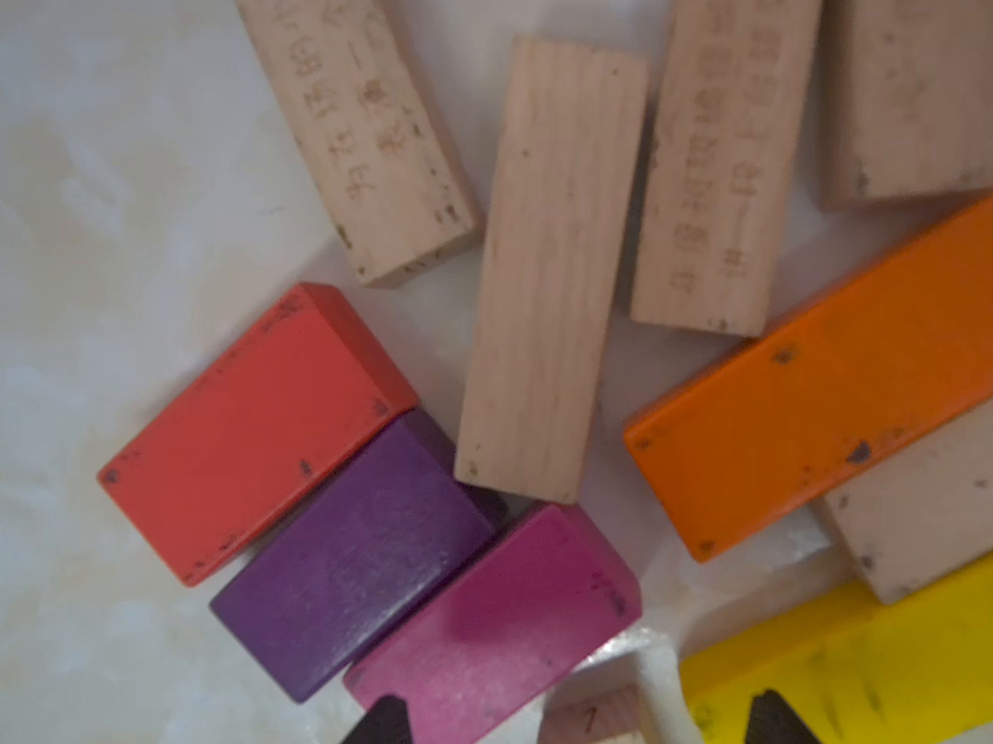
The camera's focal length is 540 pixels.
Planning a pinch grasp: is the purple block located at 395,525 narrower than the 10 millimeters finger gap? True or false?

False.

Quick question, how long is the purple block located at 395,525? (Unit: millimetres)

59

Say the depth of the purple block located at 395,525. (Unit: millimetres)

110

